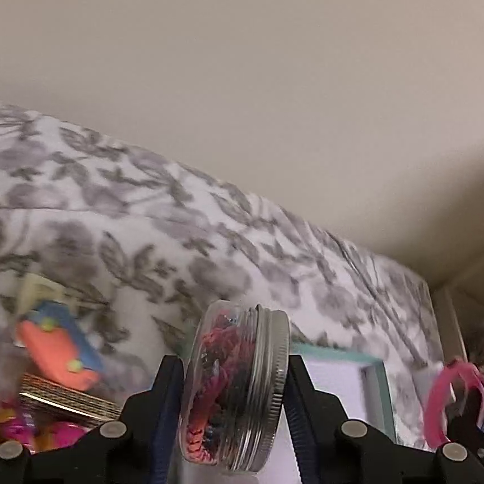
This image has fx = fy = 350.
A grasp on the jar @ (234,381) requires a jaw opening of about 3.1 centimeters.
